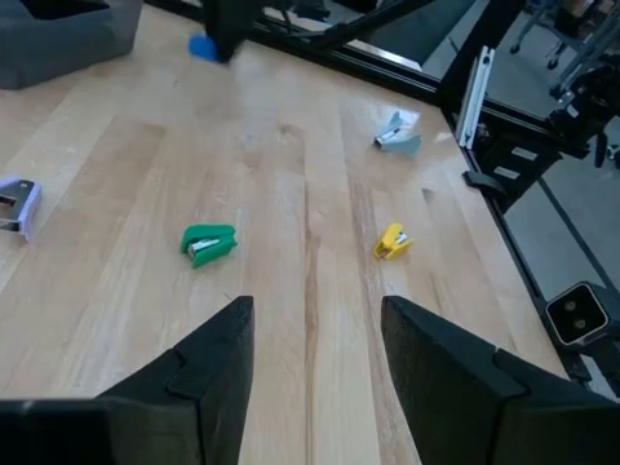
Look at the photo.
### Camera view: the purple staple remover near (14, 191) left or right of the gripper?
From what I can see, left.

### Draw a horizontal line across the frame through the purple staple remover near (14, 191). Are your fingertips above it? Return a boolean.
False.

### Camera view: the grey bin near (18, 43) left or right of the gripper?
From what I can see, left.

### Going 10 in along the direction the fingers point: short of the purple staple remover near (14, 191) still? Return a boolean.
False

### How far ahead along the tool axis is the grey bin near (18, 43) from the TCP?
Around 281 mm to go.

